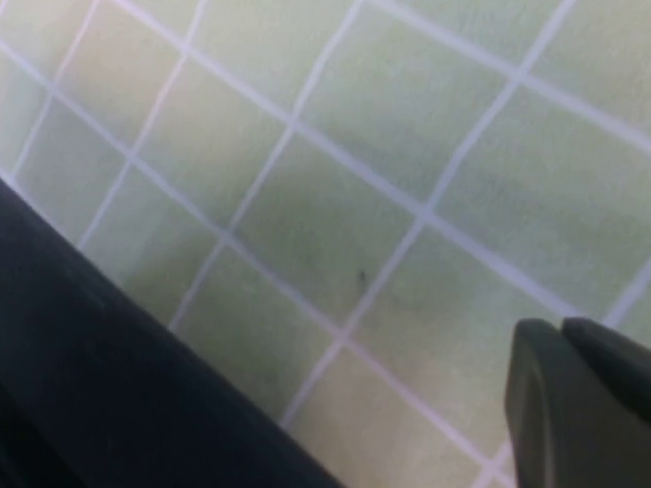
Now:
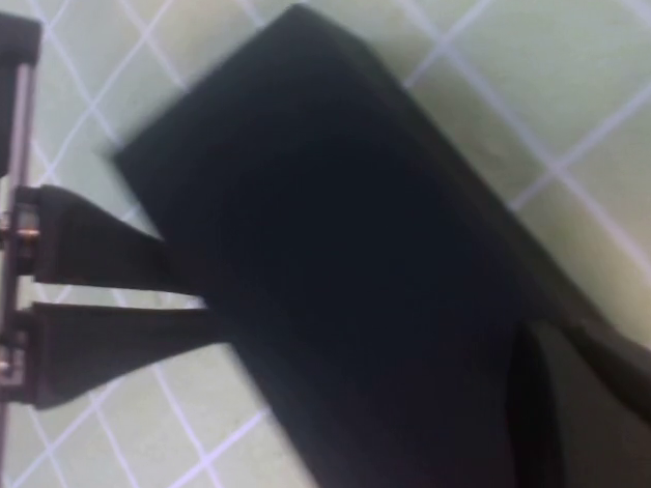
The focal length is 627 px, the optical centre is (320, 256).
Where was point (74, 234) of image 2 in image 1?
out of view
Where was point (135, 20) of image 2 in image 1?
out of view
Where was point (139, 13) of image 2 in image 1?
out of view
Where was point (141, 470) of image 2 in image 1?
out of view
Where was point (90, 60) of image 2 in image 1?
out of view
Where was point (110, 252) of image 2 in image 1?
out of view
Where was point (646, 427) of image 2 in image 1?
on the gripper
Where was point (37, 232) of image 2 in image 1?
out of view
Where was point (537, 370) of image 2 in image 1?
on the gripper
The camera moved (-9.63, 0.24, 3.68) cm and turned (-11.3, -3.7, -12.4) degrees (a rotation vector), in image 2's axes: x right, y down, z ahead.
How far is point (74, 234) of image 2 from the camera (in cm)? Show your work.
In image 1: out of view, so can't triangulate
Depth by eye: about 17.0 cm
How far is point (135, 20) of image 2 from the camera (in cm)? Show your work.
In image 1: out of view, so can't triangulate
Depth by eye: about 28.4 cm
